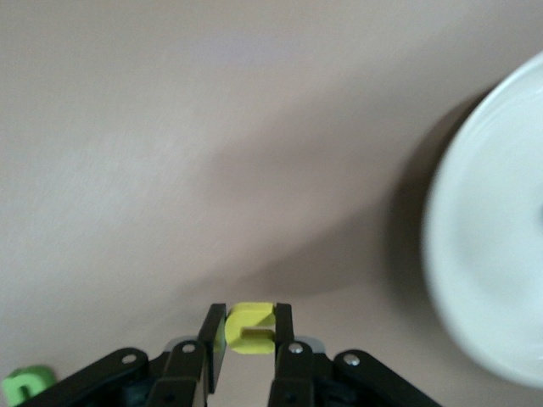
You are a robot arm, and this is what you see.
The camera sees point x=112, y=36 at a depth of eighteen centimetres.
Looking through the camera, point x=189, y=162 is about nineteen centimetres away.
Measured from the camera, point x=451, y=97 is nineteen centimetres away.
